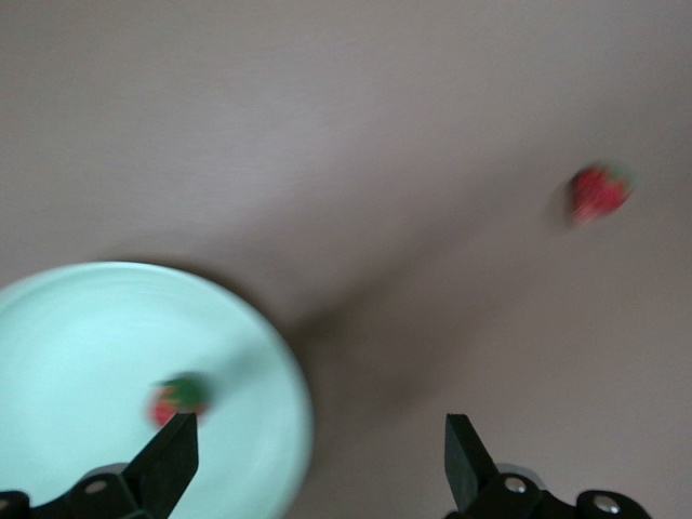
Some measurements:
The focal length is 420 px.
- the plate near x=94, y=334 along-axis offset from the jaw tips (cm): 8
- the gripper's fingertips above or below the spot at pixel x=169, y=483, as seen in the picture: above
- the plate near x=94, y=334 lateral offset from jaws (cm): left: 14
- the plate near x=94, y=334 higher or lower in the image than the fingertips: higher
